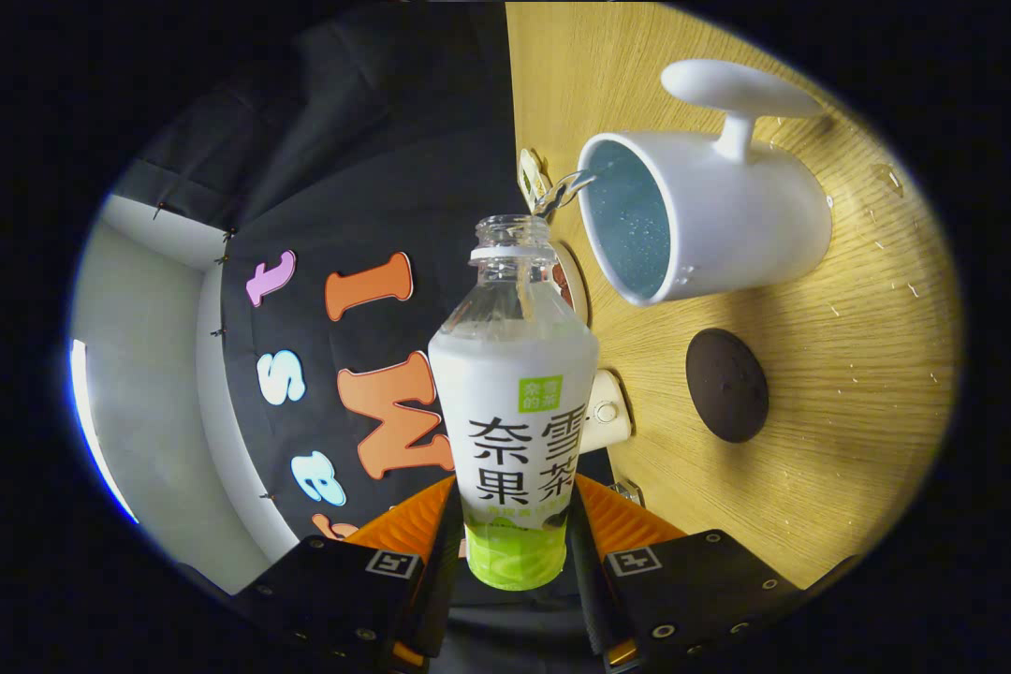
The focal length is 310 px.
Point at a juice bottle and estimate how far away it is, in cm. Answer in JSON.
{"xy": [513, 412], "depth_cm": 8.6}
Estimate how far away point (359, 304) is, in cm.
70.1
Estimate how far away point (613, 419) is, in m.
0.39
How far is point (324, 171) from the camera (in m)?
0.70
